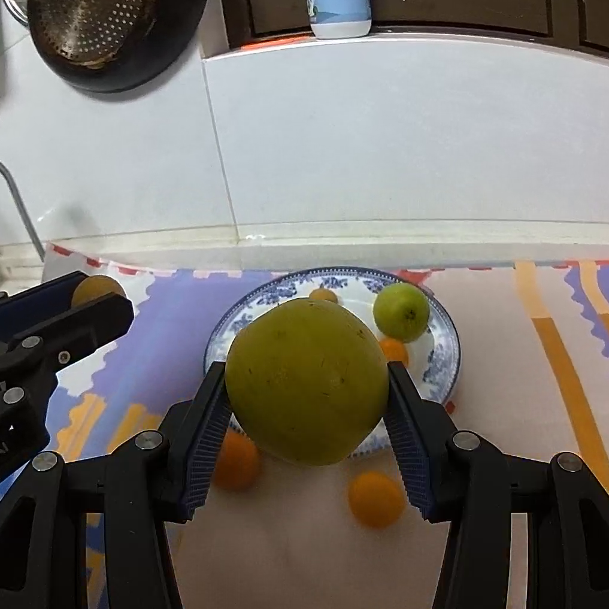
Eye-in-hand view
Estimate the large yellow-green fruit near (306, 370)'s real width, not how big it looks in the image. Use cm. 4.5 cm
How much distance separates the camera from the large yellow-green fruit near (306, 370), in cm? 8.9 cm
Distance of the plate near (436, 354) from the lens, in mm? 286 mm
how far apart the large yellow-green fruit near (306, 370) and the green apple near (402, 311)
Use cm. 21.9 cm
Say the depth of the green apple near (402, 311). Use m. 0.293 m
